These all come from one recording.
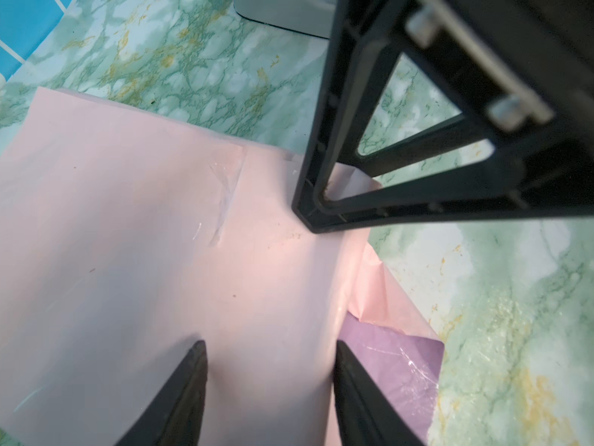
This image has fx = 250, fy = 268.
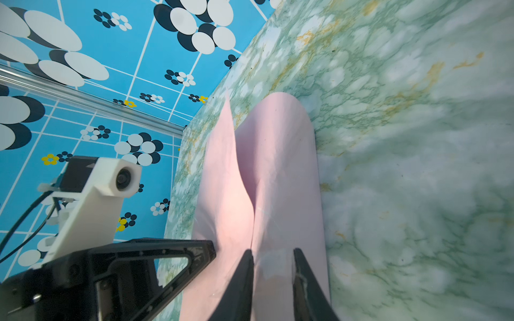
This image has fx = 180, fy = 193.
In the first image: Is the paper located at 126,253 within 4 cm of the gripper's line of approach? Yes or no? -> no
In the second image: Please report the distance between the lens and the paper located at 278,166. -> 12.7 cm
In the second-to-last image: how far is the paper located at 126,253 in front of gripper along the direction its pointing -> 2.9 cm
